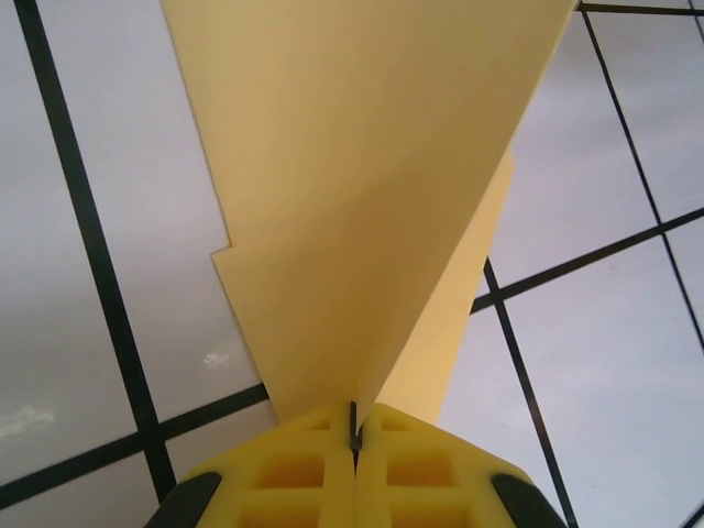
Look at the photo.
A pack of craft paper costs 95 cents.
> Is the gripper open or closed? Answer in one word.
Closed
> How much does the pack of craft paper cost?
The pack of craft paper costs 95 cents.
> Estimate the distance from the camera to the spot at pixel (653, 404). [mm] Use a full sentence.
Seen from the camera, the spot at pixel (653, 404) lies at a depth of 157 mm.
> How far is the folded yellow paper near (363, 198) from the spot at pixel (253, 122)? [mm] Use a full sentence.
A straight line from the folded yellow paper near (363, 198) to the spot at pixel (253, 122) would be 33 mm long.
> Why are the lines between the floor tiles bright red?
The lines between the tiles are not red; they are dark, close to black.
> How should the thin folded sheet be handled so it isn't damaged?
Grip lightly and avoid creasing it
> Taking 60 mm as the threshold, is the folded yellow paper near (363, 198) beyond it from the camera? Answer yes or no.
yes
